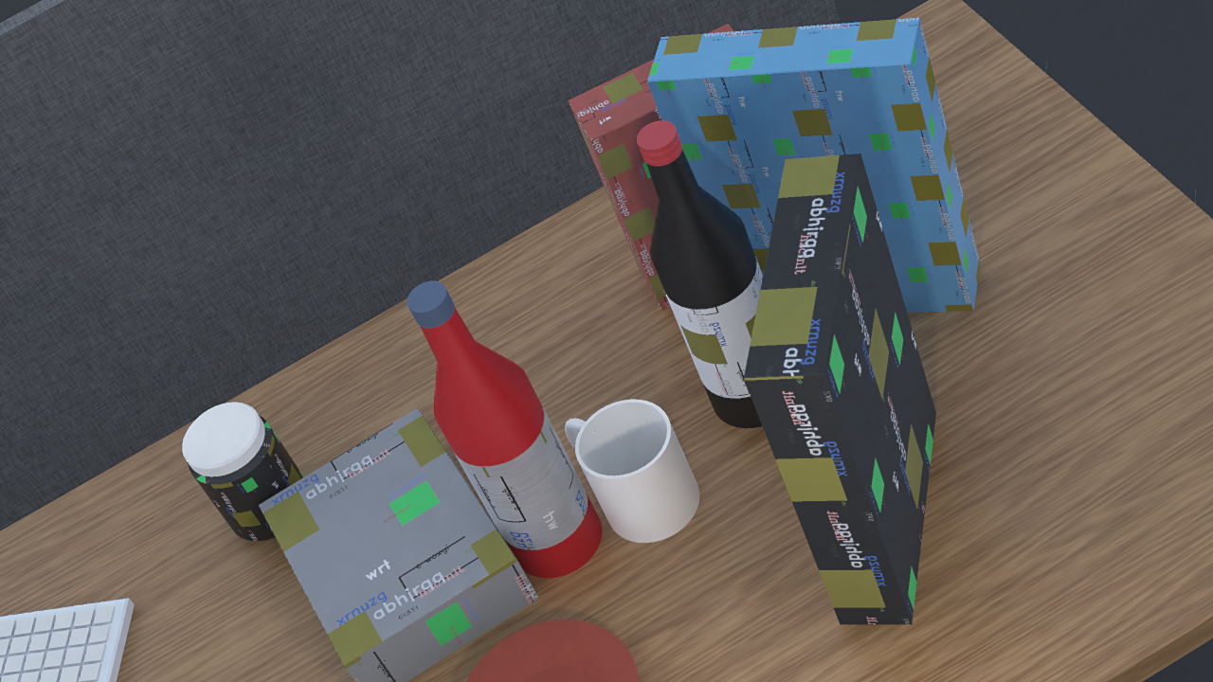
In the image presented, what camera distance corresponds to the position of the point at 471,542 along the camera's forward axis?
1629 mm

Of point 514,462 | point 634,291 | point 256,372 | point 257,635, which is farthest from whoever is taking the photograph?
point 256,372

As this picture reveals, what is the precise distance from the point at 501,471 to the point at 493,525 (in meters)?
0.09

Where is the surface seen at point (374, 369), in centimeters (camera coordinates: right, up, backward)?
(-21.0, -2.6, -187.3)

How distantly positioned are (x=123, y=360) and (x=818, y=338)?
113.7cm

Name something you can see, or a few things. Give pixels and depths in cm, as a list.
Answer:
- bottle (704, 274): 156.2 cm

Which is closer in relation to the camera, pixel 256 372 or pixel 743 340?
pixel 743 340

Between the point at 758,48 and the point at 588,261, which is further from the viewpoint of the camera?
the point at 588,261

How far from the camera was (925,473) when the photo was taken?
5.243 ft

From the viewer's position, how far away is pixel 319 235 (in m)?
2.27

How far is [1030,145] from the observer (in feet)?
5.94

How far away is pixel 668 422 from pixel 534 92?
76.2 cm

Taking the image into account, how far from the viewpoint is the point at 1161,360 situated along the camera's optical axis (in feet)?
5.31

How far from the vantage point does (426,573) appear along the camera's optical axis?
5.319 feet

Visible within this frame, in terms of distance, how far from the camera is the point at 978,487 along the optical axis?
159.1 centimetres

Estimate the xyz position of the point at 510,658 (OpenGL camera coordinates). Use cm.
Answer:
(-7.4, -24.6, -159.9)

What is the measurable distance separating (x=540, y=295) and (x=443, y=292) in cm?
41.1

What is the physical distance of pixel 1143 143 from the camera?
8.958 ft
